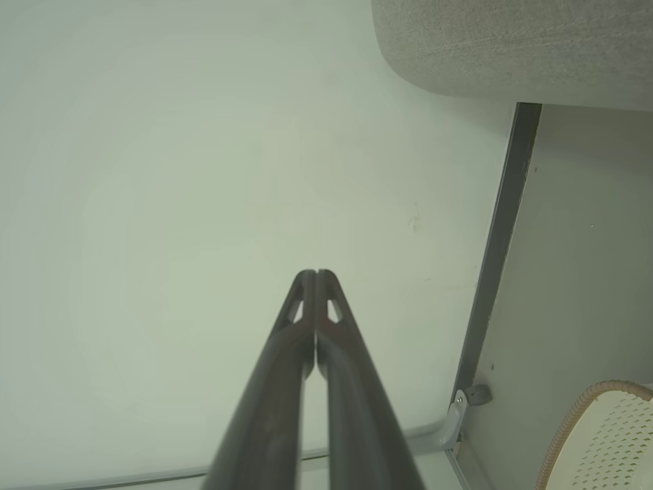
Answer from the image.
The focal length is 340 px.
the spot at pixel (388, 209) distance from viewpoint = 62.5 centimeters
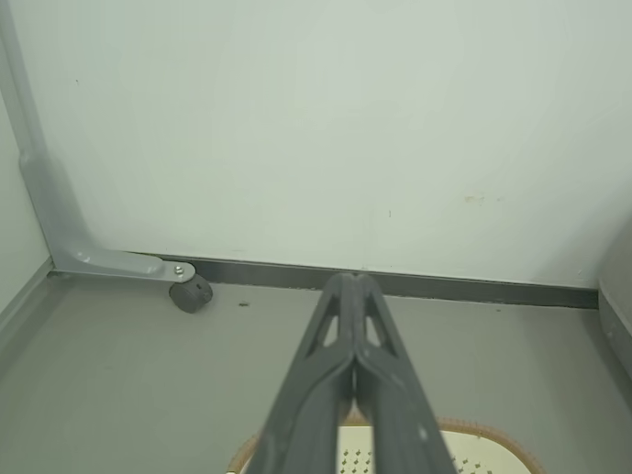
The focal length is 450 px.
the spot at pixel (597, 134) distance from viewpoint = 64.5 centimeters
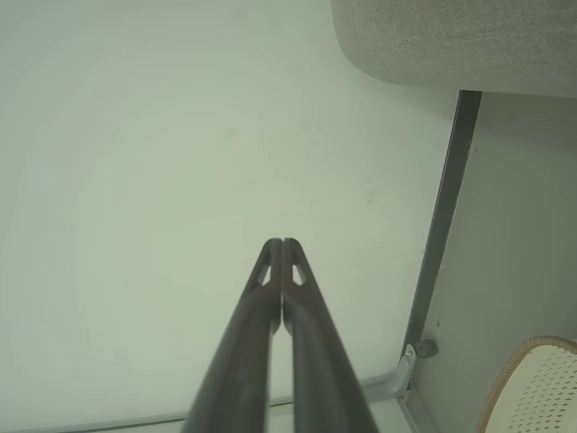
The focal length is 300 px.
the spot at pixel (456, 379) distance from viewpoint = 70.4 centimeters
